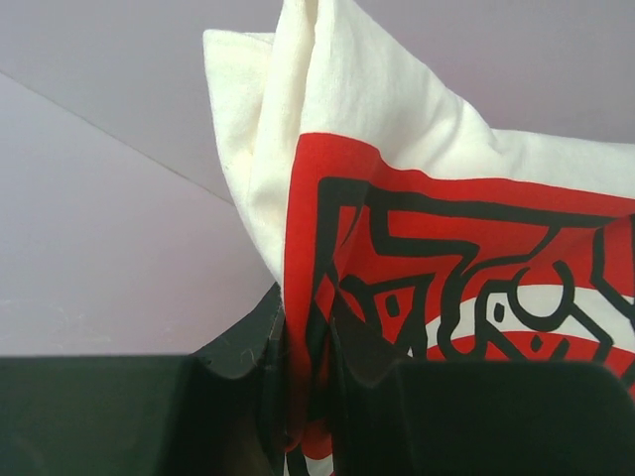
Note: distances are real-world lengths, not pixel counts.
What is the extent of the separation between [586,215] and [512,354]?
2.65 inches

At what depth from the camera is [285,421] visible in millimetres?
101

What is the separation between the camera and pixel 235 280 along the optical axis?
18.32 inches

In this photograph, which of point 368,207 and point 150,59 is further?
point 150,59

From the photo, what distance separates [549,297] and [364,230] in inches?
3.85

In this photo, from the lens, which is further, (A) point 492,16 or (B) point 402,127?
(A) point 492,16

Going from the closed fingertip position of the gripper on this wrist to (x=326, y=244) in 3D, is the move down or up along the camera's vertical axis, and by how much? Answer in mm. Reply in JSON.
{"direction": "up", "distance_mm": 17}

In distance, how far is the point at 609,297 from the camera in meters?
0.173

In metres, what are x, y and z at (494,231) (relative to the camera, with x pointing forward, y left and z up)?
(0.156, -0.074, 0.004)

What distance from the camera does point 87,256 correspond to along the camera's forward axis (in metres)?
0.339

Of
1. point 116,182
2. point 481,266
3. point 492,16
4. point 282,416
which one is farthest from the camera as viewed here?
point 116,182

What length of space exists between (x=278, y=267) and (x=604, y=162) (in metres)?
0.145

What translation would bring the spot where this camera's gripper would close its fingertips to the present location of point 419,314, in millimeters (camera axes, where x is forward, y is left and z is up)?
(13, -47, -13)

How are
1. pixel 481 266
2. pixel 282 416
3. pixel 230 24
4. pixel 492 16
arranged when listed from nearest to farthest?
pixel 282 416, pixel 481 266, pixel 492 16, pixel 230 24

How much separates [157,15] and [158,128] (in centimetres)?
12.6

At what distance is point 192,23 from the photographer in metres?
0.241

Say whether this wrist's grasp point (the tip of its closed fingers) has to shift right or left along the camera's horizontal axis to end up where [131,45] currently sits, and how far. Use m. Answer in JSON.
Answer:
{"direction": "left", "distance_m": 0.121}

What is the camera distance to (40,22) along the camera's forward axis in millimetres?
256

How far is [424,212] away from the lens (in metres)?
0.146

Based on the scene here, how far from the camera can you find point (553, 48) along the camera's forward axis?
22.4 cm

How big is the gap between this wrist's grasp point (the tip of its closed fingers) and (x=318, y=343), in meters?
0.048

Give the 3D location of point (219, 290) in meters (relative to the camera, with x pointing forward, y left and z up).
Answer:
(0.444, 0.103, -0.055)

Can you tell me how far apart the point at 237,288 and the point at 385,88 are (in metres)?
0.376

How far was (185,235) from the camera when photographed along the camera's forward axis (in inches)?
16.54

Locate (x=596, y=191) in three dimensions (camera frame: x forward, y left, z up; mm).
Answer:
(158, -118, 20)

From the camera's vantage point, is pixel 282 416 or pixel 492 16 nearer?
pixel 282 416

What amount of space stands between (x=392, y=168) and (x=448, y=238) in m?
0.039
